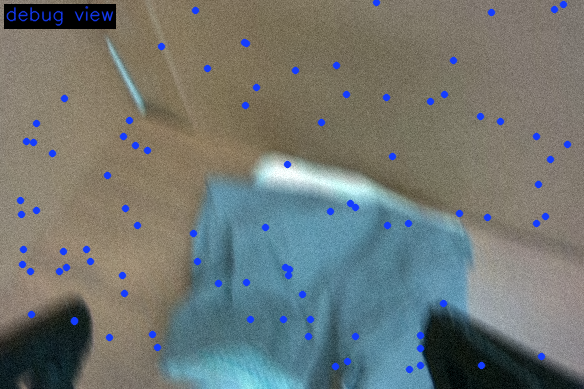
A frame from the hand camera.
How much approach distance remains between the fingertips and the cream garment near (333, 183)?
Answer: 33 cm.
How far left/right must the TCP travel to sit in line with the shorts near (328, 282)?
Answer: 7 cm right.
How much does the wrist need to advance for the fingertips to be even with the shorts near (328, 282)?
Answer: 22 cm.
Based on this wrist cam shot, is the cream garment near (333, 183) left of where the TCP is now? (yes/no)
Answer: No.
